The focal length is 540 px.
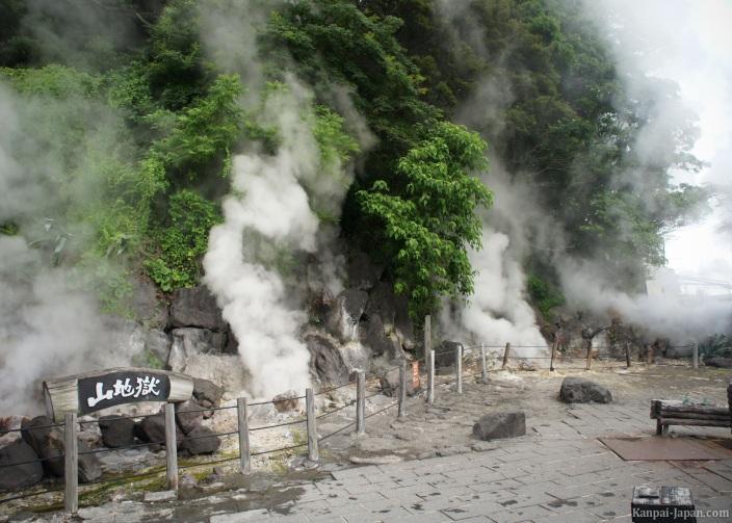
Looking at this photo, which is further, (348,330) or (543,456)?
(348,330)

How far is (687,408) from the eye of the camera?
807 cm

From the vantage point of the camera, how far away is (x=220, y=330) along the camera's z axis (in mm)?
11852

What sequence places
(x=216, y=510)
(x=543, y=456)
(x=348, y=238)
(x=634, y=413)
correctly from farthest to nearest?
(x=348, y=238)
(x=634, y=413)
(x=543, y=456)
(x=216, y=510)

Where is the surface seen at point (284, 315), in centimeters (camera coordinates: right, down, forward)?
(-191, 126, 1262)

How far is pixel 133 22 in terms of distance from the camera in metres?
16.9

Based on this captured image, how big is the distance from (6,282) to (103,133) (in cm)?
453

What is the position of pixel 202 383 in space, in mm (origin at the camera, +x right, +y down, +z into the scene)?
(-2973, 2209, 9812)

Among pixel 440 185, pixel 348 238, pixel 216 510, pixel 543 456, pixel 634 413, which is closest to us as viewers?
pixel 216 510

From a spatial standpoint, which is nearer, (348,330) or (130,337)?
(130,337)

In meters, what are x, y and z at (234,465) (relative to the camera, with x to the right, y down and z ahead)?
(-1.81, 2.80, 7.42)

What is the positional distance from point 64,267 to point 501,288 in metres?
14.0

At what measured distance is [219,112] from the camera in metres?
12.3

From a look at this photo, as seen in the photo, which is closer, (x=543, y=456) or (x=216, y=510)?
(x=216, y=510)

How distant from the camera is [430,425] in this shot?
9.53 metres

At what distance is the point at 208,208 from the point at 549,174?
14.4 metres

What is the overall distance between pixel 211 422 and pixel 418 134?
944 centimetres

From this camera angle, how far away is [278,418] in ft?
31.6

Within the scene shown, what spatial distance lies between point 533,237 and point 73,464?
19.1 m

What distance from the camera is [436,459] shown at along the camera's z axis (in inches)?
297

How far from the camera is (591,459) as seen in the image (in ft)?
23.5

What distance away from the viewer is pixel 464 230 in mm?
13953

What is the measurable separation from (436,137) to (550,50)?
8.55m
